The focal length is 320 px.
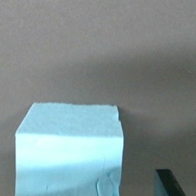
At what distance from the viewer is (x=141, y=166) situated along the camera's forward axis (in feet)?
0.767

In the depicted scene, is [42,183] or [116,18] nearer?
[42,183]

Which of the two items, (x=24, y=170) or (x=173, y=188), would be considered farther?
(x=24, y=170)

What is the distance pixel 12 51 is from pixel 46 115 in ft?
0.175

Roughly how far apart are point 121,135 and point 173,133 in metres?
0.075

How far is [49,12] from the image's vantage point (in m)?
0.207

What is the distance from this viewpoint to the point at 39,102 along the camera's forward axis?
8.74 inches

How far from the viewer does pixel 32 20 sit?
0.683ft

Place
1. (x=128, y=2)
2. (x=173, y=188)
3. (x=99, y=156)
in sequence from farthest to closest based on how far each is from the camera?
(x=128, y=2) > (x=99, y=156) > (x=173, y=188)

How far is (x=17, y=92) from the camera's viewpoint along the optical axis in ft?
0.723

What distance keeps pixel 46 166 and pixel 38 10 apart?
4.07 inches

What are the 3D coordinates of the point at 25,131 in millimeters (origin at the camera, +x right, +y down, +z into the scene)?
(-38, 17, 167)

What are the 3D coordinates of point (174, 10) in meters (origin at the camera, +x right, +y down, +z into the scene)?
(0.050, -0.058, 0.208)

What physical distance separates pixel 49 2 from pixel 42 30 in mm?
20

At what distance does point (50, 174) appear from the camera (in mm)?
165

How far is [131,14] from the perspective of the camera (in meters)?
0.208

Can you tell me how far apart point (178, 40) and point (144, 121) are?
6.0 cm

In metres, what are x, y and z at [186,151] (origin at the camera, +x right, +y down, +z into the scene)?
(0.063, 0.038, 0.231)

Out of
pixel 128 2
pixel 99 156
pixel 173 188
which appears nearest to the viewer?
pixel 173 188

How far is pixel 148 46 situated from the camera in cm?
21.3

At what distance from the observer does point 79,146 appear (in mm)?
162

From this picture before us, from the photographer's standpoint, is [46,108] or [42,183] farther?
[46,108]

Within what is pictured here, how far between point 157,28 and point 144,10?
0.59 inches
